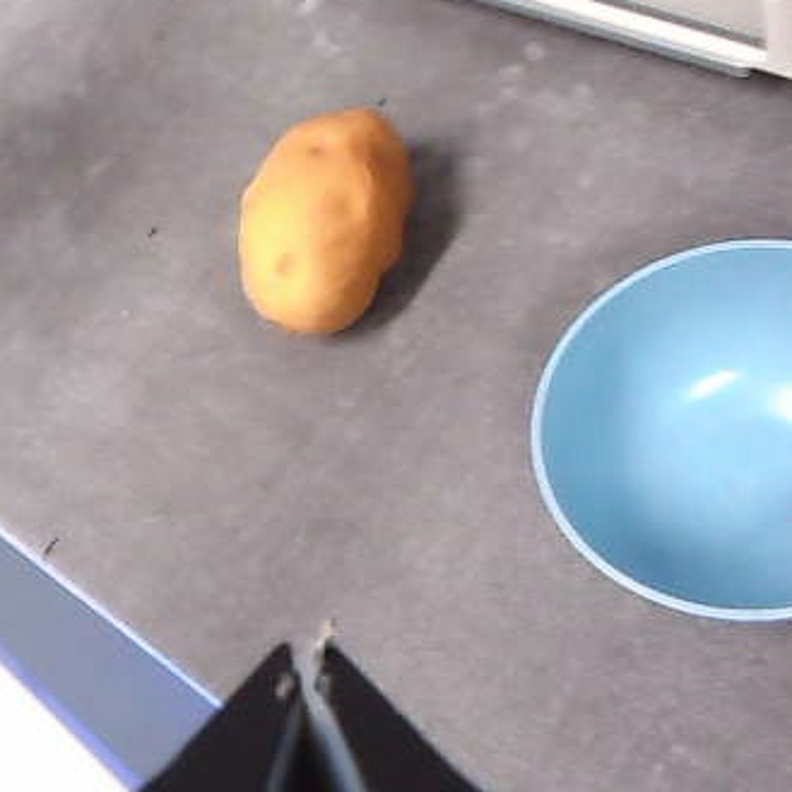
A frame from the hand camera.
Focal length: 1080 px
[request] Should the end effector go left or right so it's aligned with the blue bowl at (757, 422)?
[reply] Right
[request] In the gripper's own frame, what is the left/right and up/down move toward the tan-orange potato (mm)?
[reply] Right 8 millimetres, then up 9 millimetres
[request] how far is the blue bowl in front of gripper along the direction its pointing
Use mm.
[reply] 235 millimetres
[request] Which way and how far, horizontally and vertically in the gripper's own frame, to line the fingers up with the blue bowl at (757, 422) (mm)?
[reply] Right 154 millimetres, then down 50 millimetres
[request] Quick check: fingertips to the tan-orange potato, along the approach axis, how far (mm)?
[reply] 308 millimetres
